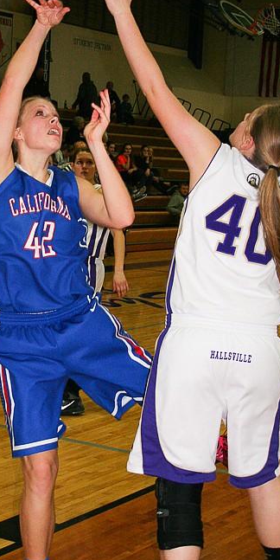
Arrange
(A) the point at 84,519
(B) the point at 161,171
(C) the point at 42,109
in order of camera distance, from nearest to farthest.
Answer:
(C) the point at 42,109
(A) the point at 84,519
(B) the point at 161,171

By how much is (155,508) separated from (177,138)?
6.09 feet

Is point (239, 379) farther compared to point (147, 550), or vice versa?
point (147, 550)

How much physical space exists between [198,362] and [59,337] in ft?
1.67

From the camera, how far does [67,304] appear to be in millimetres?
2741

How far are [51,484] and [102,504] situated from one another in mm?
1122

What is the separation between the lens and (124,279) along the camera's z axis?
4700mm

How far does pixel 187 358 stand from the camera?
2.39 meters

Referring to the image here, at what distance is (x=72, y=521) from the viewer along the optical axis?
11.5 ft

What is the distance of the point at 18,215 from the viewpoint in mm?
2682

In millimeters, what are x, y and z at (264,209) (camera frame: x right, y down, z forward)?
(345, -197, 2397)

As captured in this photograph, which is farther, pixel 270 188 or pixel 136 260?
pixel 136 260

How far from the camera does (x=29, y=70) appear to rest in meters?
2.66

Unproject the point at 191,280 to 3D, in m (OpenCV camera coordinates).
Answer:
(0.15, 0.00, 2.44)

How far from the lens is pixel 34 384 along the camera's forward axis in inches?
103

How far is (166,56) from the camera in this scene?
23.2 m

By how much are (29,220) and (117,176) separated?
0.31 m

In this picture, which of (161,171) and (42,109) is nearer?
(42,109)

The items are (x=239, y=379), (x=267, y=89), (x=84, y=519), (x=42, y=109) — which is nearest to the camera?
(x=239, y=379)

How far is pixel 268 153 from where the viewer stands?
2477 mm

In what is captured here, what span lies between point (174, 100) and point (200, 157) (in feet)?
0.57

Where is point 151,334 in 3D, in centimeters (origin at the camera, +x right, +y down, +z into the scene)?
(10, 48, 760)

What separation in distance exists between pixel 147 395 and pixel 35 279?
20.7 inches
